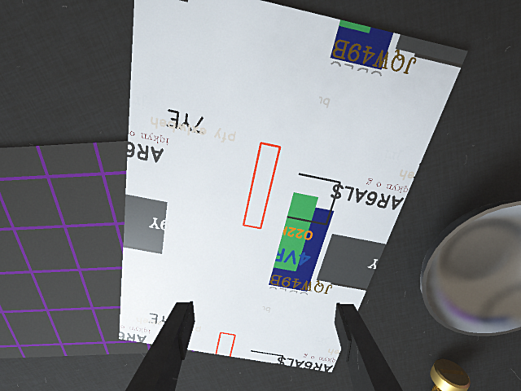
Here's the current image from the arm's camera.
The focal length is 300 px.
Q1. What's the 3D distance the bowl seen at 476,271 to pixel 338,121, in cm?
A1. 18cm.

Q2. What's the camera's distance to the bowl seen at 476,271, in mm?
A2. 256mm.

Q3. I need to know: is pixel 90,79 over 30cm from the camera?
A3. No.

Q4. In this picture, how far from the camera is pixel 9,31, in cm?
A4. 19cm.

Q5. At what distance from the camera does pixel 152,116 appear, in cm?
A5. 21cm.

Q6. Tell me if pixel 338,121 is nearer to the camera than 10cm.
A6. No.

